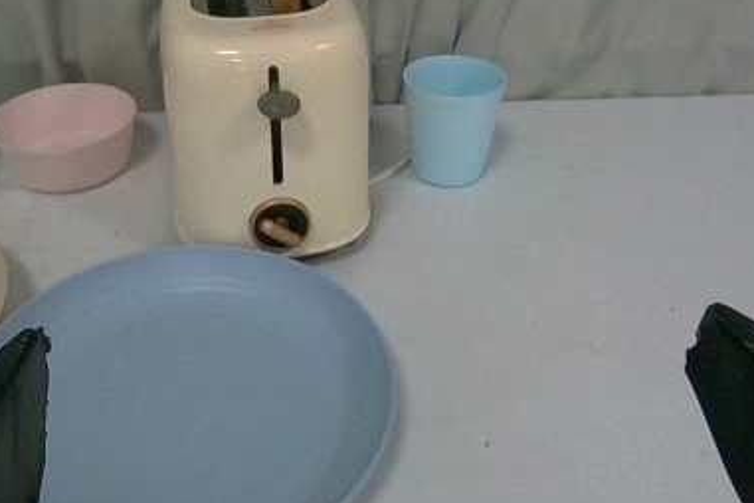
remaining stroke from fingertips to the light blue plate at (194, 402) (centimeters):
23
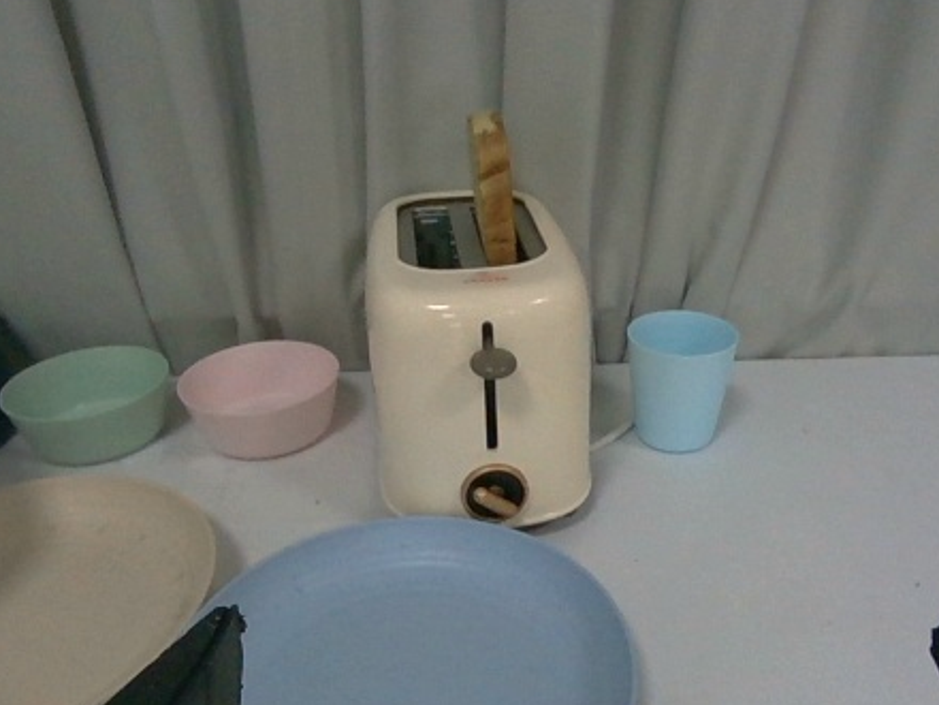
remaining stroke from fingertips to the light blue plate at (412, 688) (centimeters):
23
